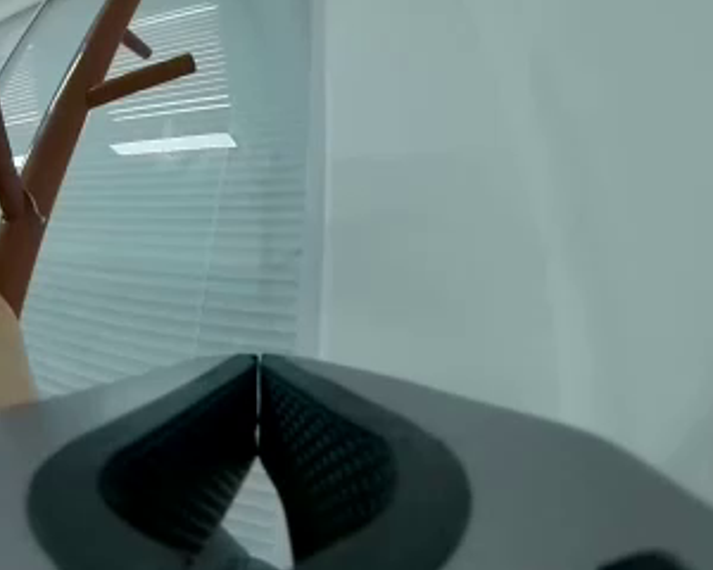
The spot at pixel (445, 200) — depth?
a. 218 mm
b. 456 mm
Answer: b
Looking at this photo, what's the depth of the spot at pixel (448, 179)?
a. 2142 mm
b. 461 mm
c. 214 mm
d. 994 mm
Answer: b
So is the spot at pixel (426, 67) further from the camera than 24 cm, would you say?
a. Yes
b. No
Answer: a
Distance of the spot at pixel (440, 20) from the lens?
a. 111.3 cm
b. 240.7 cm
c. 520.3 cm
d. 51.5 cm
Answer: d
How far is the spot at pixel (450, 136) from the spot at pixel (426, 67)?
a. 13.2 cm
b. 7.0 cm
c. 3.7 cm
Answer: a
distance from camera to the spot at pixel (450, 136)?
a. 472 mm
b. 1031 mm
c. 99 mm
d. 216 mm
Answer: a
